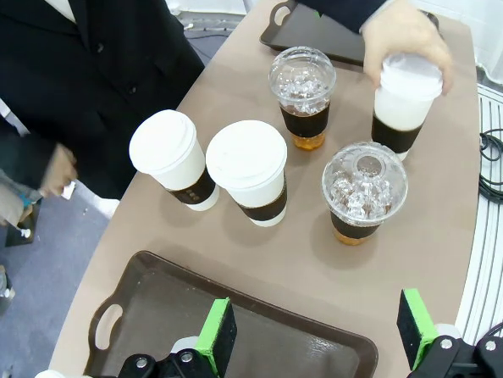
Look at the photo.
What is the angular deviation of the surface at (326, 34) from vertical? ~90 deg
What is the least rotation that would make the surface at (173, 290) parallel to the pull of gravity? ~89 deg
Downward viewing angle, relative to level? ~61 deg
